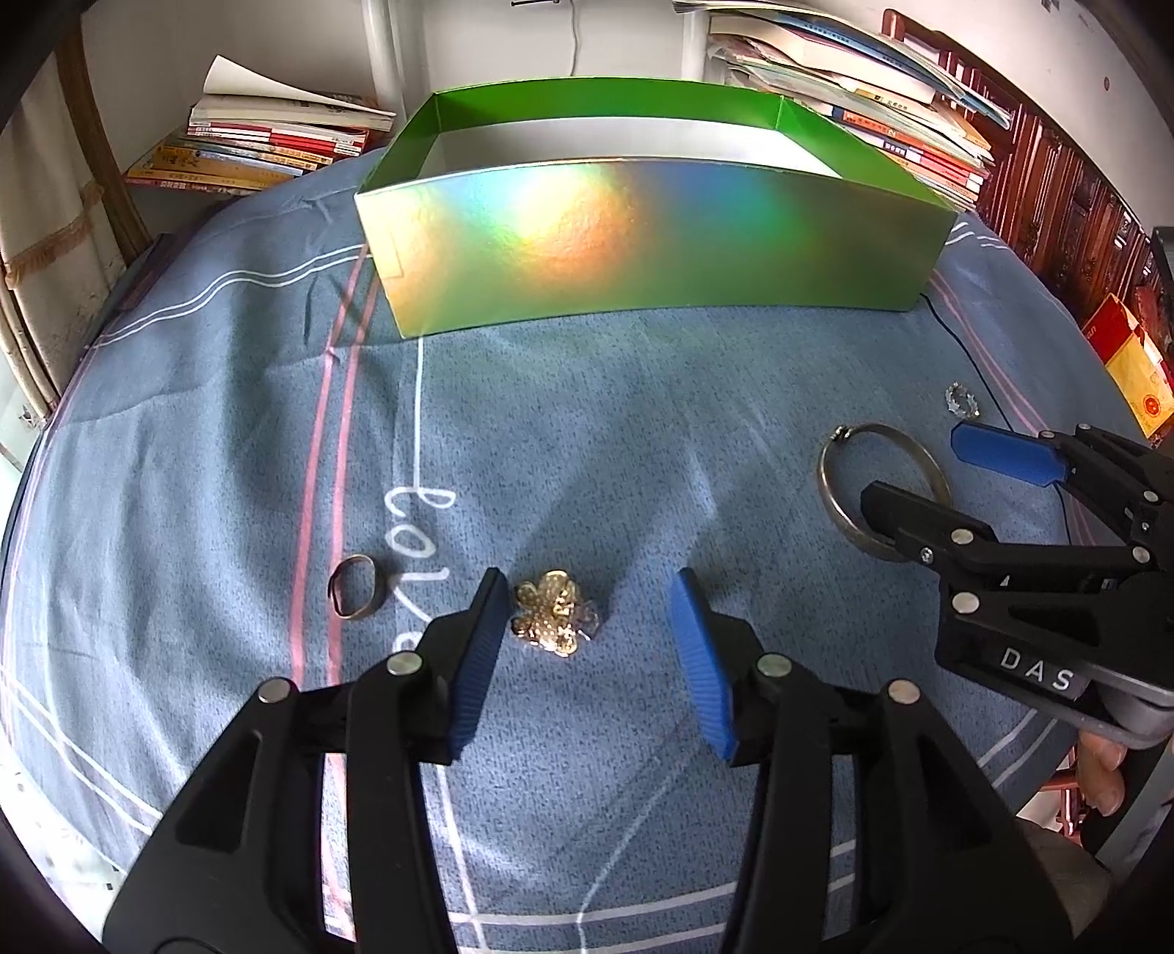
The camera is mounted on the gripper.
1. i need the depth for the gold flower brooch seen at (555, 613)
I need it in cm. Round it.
Roughly 12 cm.
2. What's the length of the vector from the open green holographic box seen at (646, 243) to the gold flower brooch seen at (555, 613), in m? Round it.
Straight line: 0.14 m.
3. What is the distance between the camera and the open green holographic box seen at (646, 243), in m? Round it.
0.16 m, roughly.
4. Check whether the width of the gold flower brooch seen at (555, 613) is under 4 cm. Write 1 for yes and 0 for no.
1
